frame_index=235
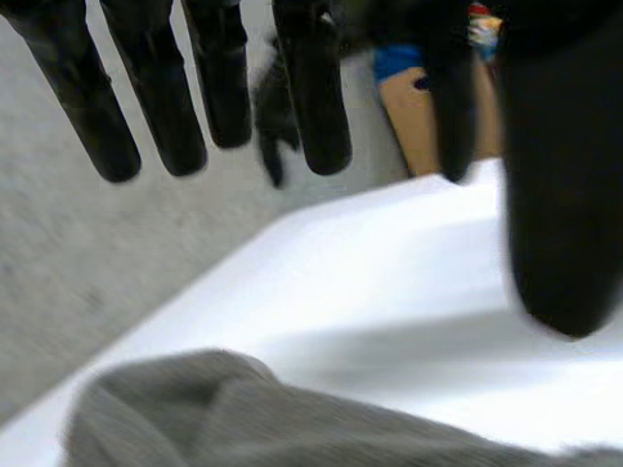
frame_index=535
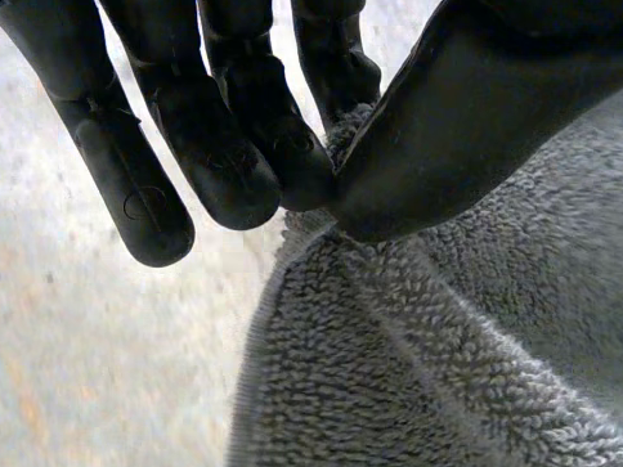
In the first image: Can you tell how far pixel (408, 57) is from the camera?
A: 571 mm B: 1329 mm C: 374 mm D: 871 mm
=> B
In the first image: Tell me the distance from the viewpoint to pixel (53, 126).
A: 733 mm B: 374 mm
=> A
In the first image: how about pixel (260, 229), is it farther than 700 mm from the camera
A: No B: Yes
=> B
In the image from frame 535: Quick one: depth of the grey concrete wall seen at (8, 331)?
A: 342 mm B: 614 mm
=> B
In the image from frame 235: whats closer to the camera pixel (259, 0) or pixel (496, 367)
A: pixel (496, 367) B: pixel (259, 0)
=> A
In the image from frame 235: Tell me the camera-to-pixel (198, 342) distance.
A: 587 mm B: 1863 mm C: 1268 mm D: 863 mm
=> A
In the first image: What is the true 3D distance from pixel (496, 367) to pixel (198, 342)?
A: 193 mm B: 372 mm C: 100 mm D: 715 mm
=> B
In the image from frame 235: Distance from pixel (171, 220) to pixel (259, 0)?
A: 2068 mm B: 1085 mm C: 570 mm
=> C
